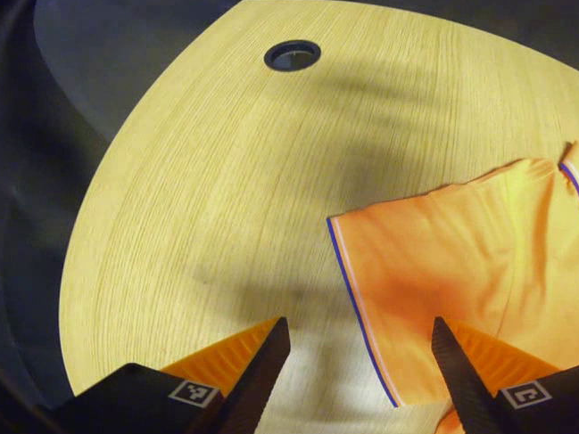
Q: What's the range from the camera to the spot at pixel x=574, y=289? Tell me briefly.
A: The depth of the spot at pixel x=574, y=289 is 132mm.
Q: Compute the norm of the vector from the spot at pixel x=574, y=289 to the wooden table located at x=218, y=171. Answer in a sentence.
A: Measured point to point, the spot at pixel x=574, y=289 and the wooden table located at x=218, y=171 are 309mm apart.
Q: The orange polo shirt located at x=503, y=269 to the spot at pixel x=389, y=195, how far? Answer in a sentence.
A: distance from the orange polo shirt located at x=503, y=269 to the spot at pixel x=389, y=195 is roughly 106mm
Q: What depth would a depth sensor at the camera report for the spot at pixel x=165, y=103? Answer in a sentence.
A: From the viewpoint of this photo, the spot at pixel x=165, y=103 is 257mm away.
